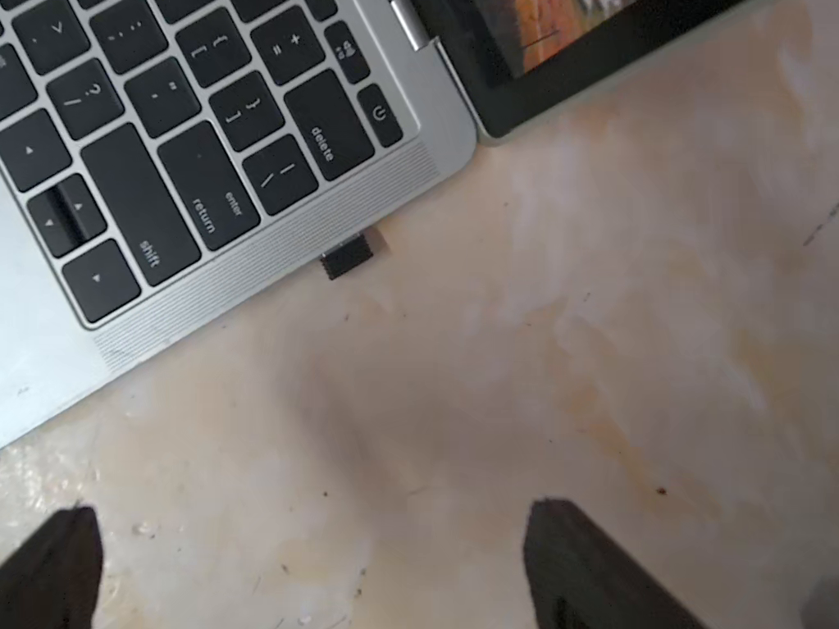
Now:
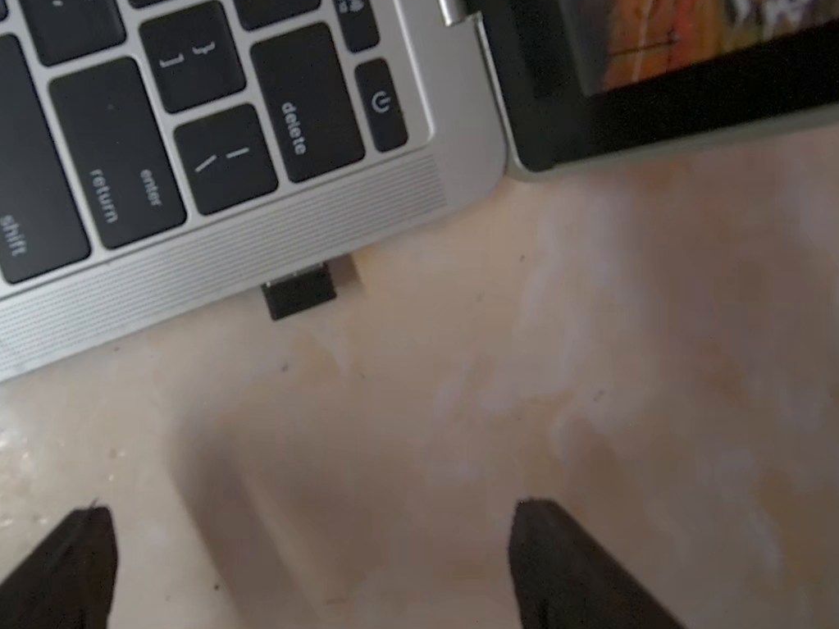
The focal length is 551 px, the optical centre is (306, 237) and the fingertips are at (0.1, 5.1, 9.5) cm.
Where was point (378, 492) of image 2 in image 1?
[433, 400]
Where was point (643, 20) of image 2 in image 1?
[536, 21]
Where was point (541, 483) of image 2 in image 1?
[557, 372]
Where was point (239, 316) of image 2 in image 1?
[307, 284]
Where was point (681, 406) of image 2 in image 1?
[653, 292]
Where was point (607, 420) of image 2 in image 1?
[597, 314]
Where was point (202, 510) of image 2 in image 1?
[305, 436]
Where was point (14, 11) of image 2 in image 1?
[128, 107]
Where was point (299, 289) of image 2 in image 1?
[346, 255]
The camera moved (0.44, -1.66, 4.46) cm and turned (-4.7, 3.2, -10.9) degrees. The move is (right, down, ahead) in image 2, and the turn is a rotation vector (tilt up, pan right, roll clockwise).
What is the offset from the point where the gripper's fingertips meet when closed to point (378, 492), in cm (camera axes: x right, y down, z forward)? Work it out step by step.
Match in image 1: (433, 400)
Lens distortion: small
Corrected for the turn = (433, 400) rotated by (4.7, -3.2, 10.9) degrees = (371, 368)
Disparity in y = 368 - 492 = -124 px
Pixels from centre = 368 - 237 = 131 px
Depth = (focal length * move down - pixels from centre * move ahead) / disparity = (551 * (-1.66) - 131 * 4.46) / (-124) = (-914.66 - 584.26) / (-124) = -1498.92 / (-124) = 12.1 cm
Right of the camera ≈ 1.6 cm
Down from the camera ≈ 5.2 cm
From the fingertips = (right, down, depth) - fingertips = (1.6, 5.2, 12.1) - (0.1, 5.1, 9.5) = (1.5, 0.1, 2.6) cm
Between the fingers? no
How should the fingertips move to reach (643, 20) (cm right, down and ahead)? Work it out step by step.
Match in image 1: (536, 21)
Lens distortion: small
Corrected for the turn = (536, 21) rotated by (4.7, -3.2, 10.9) degrees = (549, 19)
Disparity in x = 549 - 643 = -94 px
Pixels from centre = 549 - 306 = 243 px
Depth = (focal length * move right - pixels from centre * move ahead) / disparity = (551 * 0.44 - 243 * 4.46) / (-94) = (242.44 - 1083.78) / (-94) = -841.34 / (-94) = 9.0 cm
Right of the camera ≈ 5.6 cm
Down from the camera ≈ -3.3 cm
From the fingertips = (right, down, depth) - fingertips = (5.6, -3.3, 9.0) - (0.1, 5.1, 9.5) = (5.5, -8.4, -0.5) cm
Between the fingers? no
